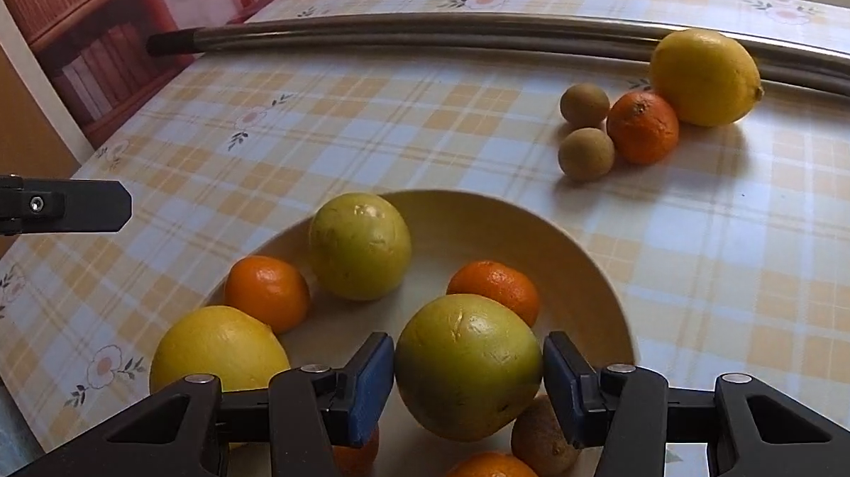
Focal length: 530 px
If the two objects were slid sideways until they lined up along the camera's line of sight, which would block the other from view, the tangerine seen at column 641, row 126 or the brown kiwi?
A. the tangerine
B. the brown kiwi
B
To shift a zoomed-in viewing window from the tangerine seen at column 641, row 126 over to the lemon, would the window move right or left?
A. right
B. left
B
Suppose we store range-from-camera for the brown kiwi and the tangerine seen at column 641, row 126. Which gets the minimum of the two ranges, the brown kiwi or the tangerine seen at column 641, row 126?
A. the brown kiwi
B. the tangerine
A
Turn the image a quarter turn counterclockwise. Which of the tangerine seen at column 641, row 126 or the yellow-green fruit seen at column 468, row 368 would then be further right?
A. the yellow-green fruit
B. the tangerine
A
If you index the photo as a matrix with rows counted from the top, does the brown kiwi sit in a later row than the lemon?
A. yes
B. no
A
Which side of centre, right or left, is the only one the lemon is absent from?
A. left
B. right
B
